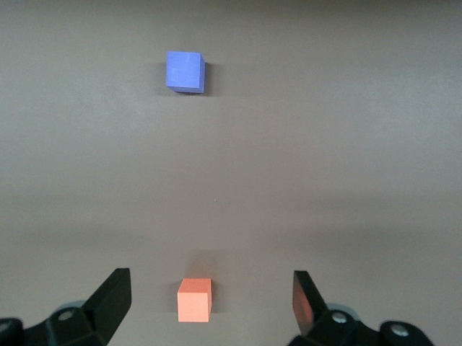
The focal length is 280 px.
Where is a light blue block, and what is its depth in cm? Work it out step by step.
Location: (185, 65)
Edges: (166, 72), (204, 72)
Size in the image = 204 − 166 = 38 px
Real size ≈ 6.7 cm
Depth = focal length × real size ÷ size in the image = 280 × 6.7 ÷ 38 = 49.4 cm
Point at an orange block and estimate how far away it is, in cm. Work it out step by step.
Location: (195, 291)
Edges: (194, 278), (194, 321)
Size in the image = 321 − 278 = 43 px
Real size ≈ 8.3 cm
Depth = focal length × real size ÷ size in the image = 280 × 8.3 ÷ 43 = 54.0 cm
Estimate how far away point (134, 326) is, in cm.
62.1
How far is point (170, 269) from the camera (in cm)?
60.0
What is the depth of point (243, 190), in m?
0.571
